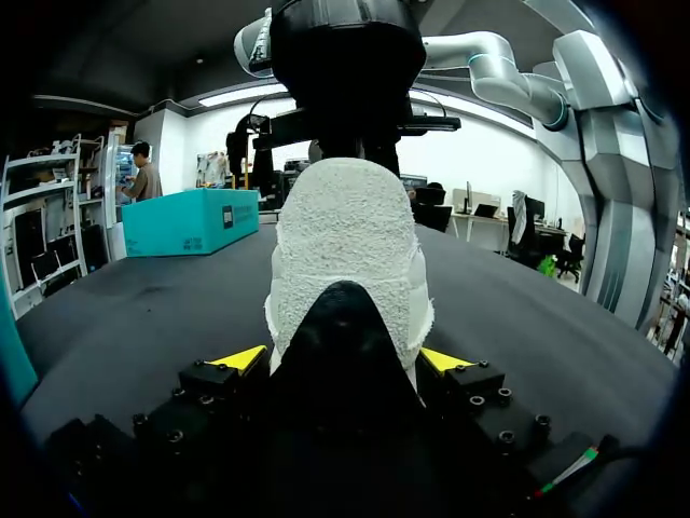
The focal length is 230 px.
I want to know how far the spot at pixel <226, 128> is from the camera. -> Approximately 276cm.
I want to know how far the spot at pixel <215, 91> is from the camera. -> 219cm or so.
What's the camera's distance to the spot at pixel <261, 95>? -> Roughly 252cm.
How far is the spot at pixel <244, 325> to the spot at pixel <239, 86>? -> 346cm or so.
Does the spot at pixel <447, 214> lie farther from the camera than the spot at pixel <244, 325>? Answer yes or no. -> Yes.
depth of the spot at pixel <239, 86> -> Maybe 217cm.
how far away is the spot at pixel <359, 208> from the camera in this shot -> The camera is 9cm from the spot at pixel <359, 208>.
